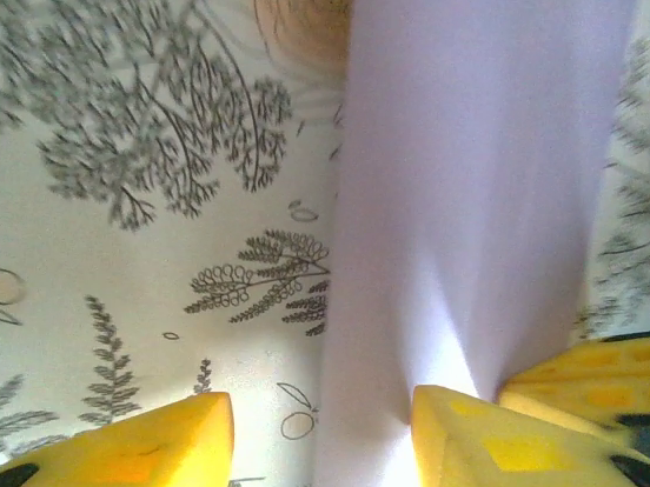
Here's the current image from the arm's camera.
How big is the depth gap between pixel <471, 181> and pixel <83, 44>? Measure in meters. about 0.036 m
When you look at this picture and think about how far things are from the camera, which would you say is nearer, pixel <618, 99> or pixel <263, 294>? pixel <263, 294>
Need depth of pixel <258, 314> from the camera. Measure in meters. about 0.106 m
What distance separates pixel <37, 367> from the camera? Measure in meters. about 0.091 m
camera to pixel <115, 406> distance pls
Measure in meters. about 0.099 m
